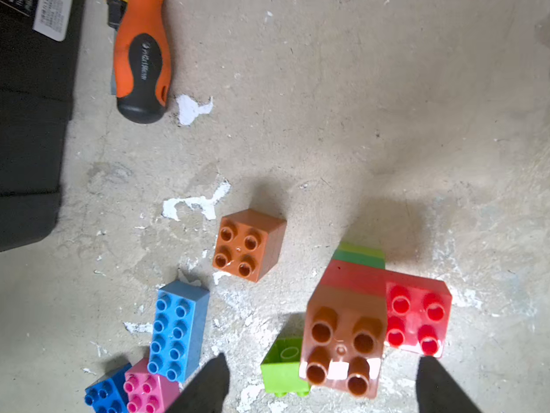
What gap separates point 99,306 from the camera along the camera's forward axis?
0.937ft

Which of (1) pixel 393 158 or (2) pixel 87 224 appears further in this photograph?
(2) pixel 87 224

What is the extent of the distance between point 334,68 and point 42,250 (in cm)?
29.1

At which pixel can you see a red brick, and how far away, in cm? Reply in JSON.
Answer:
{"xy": [418, 316], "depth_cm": 13.9}

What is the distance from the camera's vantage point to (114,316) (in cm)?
28.2

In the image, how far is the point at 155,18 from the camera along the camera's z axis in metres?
0.215

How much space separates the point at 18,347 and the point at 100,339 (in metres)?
0.096

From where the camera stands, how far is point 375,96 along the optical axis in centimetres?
18.8

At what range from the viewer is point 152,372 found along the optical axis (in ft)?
0.797

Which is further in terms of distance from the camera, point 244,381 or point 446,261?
point 244,381

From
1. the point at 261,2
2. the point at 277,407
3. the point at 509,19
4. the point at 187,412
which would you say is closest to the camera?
the point at 187,412

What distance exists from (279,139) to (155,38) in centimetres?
10.2

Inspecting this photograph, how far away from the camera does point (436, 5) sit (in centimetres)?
17.0

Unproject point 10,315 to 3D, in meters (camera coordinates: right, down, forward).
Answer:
(-0.244, 0.096, 0.323)

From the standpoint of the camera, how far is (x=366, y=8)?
184 mm

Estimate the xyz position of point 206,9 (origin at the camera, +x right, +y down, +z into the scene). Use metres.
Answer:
(-0.047, -0.131, 0.222)

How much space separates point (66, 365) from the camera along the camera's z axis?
0.307 m

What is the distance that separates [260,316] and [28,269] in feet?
0.733
